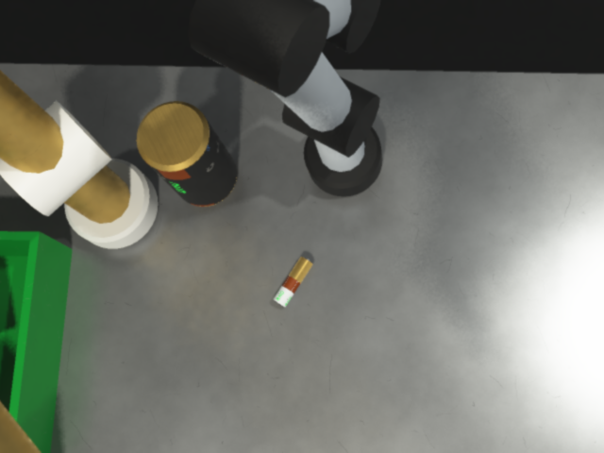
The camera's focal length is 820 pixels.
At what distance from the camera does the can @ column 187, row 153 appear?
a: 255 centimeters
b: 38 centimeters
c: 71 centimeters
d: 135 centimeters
c: 71 centimeters

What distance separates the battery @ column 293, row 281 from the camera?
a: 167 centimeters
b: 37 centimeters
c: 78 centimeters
c: 78 centimeters

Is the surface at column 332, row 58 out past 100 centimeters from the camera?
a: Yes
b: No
a: Yes

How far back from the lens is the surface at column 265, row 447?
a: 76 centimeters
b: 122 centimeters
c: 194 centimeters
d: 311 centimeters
a: 76 centimeters

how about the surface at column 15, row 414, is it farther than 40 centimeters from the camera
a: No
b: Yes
b: Yes

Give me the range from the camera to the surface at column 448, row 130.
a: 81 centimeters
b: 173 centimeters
a: 81 centimeters

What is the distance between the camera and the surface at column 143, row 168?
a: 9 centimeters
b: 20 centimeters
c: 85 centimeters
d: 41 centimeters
c: 85 centimeters

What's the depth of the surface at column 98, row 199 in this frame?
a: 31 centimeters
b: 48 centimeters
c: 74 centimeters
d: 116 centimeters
c: 74 centimeters

